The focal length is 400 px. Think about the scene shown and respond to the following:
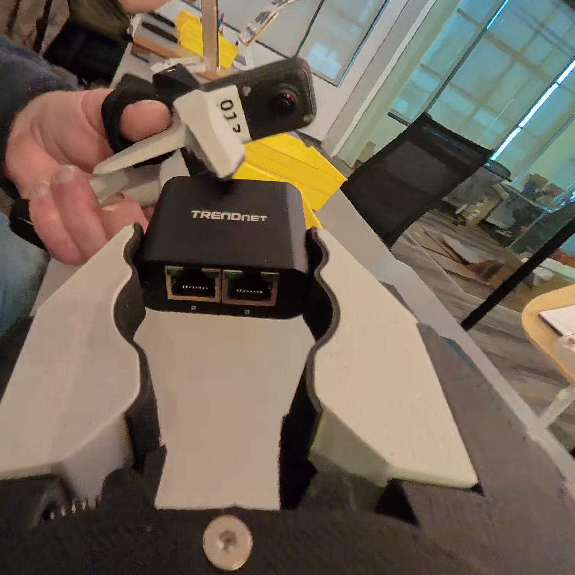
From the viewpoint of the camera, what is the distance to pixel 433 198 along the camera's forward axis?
141.0 cm

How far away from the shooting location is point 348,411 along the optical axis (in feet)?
0.244

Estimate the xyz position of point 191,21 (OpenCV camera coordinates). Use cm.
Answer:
(-47.6, -131.4, 184.2)

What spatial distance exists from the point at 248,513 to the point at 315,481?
13mm

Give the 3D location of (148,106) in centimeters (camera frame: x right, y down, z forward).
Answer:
(-6.7, -8.7, 17.7)

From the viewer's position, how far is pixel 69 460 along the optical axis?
59mm

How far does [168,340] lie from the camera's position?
396 mm

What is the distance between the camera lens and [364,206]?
1.594 meters

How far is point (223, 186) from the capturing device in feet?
0.460

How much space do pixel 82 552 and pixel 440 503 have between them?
50 millimetres

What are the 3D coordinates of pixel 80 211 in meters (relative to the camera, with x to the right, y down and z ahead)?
(-0.111, -0.041, 0.196)

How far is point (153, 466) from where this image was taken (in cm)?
29.0

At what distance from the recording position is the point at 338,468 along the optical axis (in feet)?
0.240

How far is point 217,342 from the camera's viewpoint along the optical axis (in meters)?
0.435
